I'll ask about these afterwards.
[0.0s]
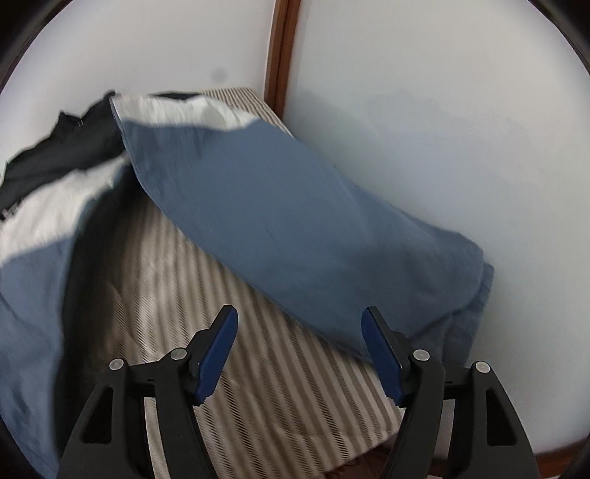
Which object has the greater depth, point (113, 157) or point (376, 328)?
point (113, 157)
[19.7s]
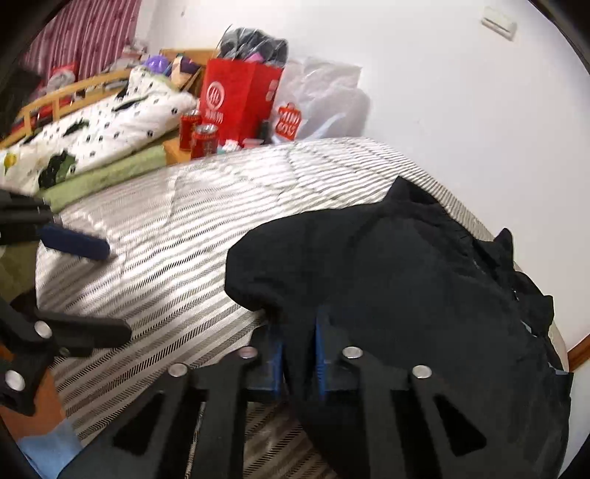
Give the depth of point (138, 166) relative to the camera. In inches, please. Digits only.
23.6
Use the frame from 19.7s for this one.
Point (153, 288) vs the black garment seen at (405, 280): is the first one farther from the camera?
No.
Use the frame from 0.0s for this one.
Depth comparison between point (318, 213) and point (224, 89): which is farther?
point (224, 89)
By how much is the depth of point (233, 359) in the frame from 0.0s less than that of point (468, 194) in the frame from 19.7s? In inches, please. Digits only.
10.0
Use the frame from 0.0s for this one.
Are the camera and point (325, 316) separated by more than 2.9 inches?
Yes.
